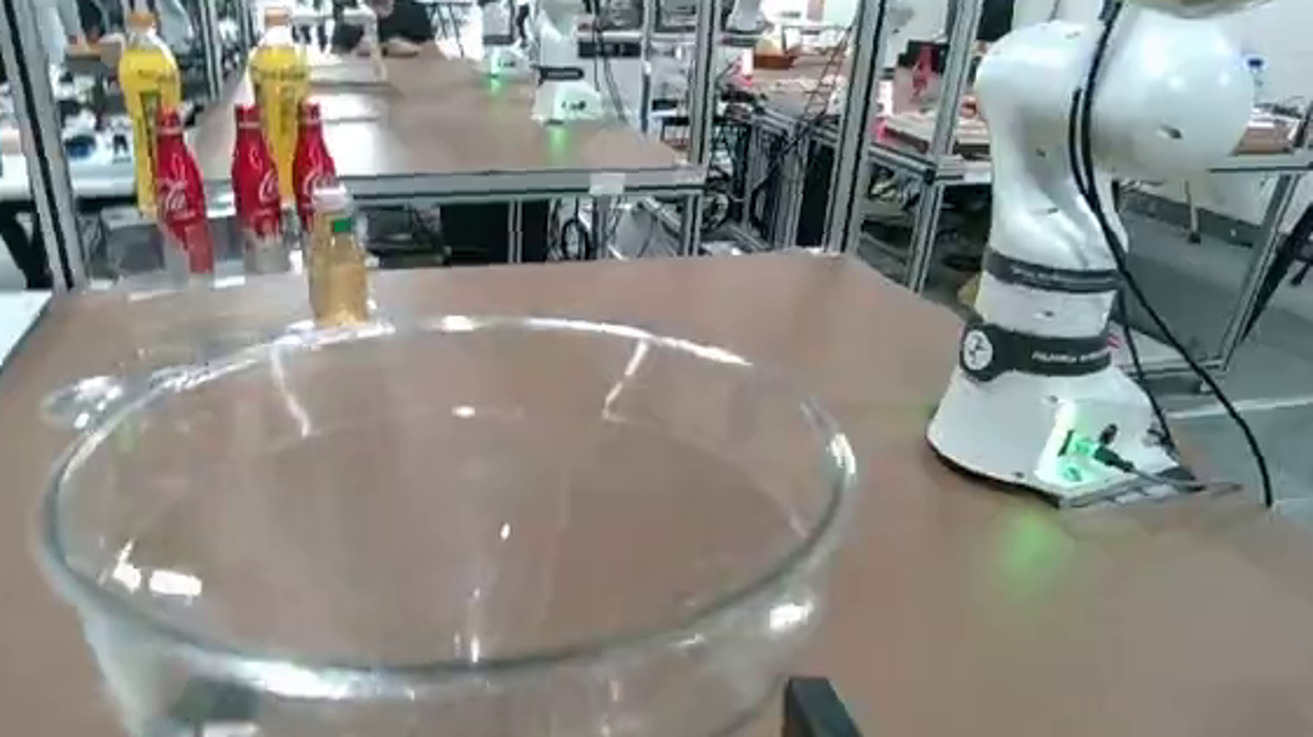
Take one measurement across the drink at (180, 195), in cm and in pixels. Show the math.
Real size ≈ 18.7 cm
Opposite edges: (169, 113), (192, 278)
Size in pixels = √((192 - 169)² + (278 - 113)²) = 167 px
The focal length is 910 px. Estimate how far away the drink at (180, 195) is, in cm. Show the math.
Depth = focal length · real size / size in pixels = 910 · 18.7 / 167 = 101.9 cm
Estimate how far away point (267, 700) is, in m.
0.092
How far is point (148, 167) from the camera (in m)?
1.050
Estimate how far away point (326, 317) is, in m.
1.090
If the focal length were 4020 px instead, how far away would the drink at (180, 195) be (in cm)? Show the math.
Depth = focal length · real size / size in pixels = 4020 · 18.7 / 167 = 450.1 cm
